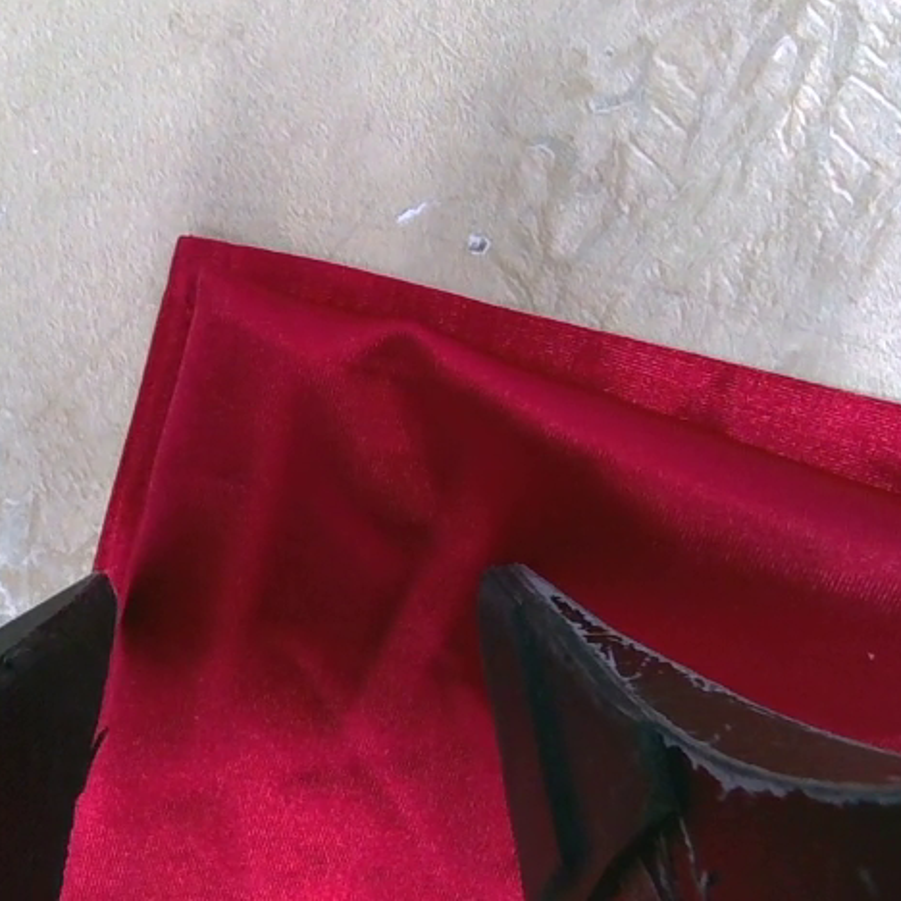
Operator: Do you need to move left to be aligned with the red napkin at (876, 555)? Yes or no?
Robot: no
